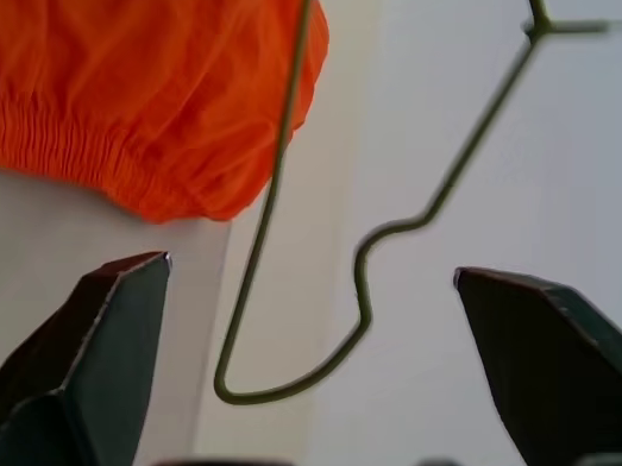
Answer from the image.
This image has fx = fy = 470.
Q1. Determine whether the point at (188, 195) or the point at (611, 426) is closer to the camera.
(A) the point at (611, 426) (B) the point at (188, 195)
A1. (A)

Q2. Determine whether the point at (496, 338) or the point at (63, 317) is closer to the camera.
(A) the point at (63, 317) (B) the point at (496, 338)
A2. (A)

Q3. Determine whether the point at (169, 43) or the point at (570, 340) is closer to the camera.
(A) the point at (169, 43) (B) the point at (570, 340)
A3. (B)

